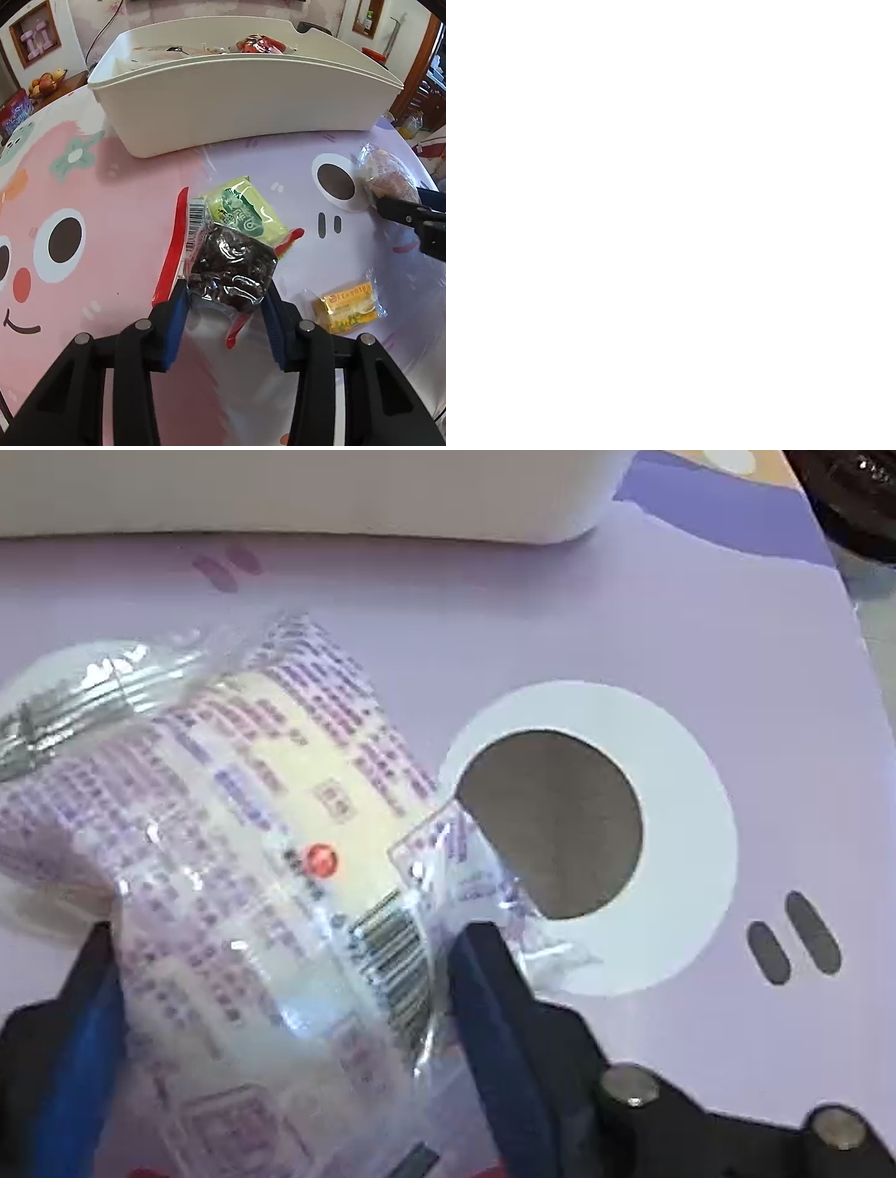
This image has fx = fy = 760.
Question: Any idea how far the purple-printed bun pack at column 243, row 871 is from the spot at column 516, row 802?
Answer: 2.6 inches

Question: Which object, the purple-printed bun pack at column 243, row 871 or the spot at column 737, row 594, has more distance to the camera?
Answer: the spot at column 737, row 594

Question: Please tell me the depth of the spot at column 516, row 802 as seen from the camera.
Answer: 6.0 inches

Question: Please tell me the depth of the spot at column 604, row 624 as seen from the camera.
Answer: 6.7 inches

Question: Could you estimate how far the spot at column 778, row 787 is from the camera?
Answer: 6.3 inches

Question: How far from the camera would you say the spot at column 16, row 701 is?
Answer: 5.6 inches

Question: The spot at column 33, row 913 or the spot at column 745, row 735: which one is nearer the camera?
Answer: the spot at column 33, row 913

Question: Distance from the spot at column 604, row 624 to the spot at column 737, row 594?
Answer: 1.7 inches

